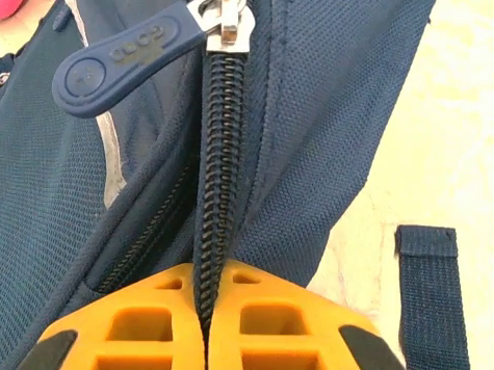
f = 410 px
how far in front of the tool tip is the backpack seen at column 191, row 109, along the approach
0.018m.
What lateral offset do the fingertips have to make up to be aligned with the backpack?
0.004m to the left.
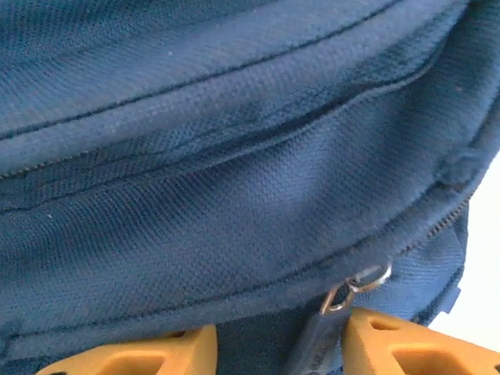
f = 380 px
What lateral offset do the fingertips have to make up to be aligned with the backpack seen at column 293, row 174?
0.002m to the right.
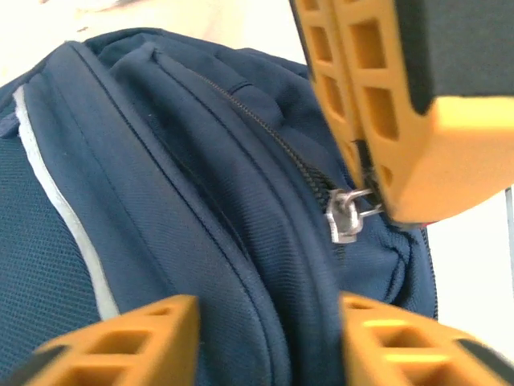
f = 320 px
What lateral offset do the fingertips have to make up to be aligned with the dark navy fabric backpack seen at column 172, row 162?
0.028m to the left.
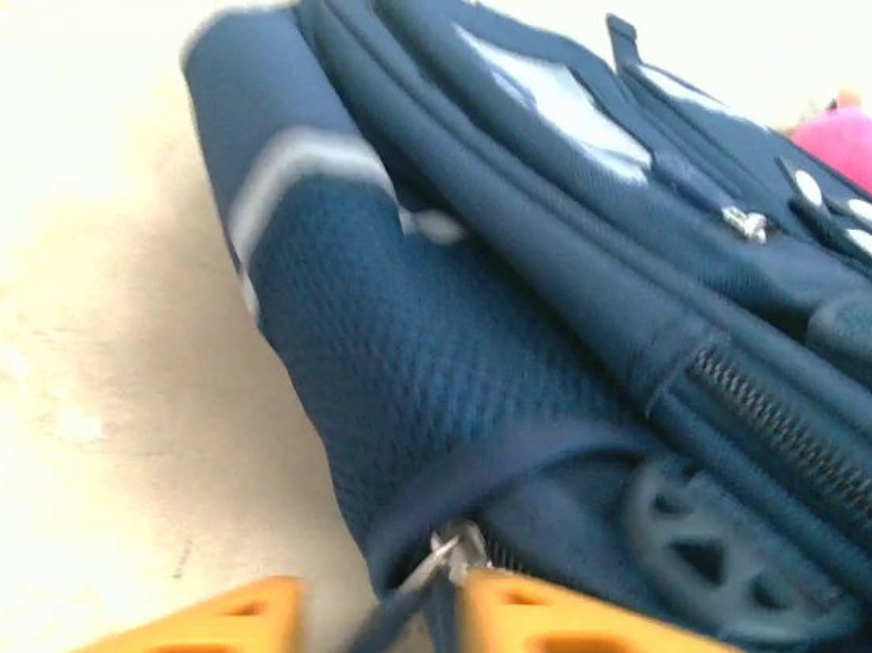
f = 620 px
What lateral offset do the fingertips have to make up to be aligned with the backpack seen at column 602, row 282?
0.040m to the right.
